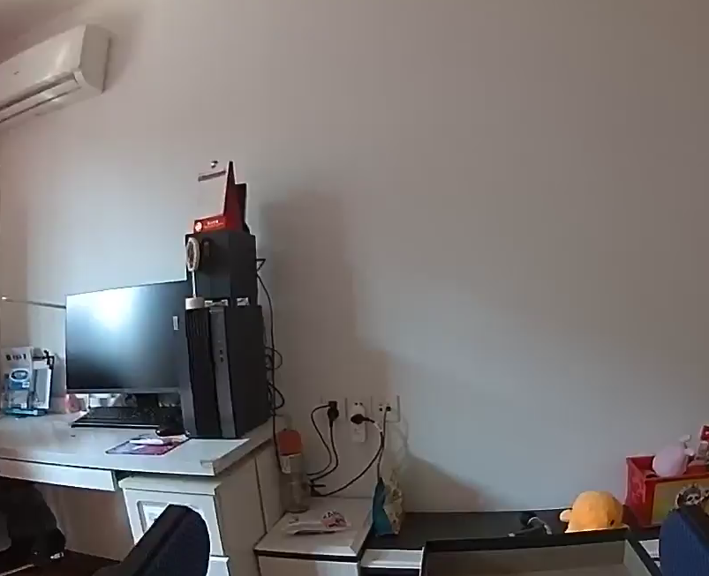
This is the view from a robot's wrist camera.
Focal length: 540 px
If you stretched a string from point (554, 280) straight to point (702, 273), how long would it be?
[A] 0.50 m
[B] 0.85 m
A
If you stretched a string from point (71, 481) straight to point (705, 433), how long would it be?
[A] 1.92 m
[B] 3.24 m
A
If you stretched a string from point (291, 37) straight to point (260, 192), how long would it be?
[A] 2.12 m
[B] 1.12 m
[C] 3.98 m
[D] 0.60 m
D
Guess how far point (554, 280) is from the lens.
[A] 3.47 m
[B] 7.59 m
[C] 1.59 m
C
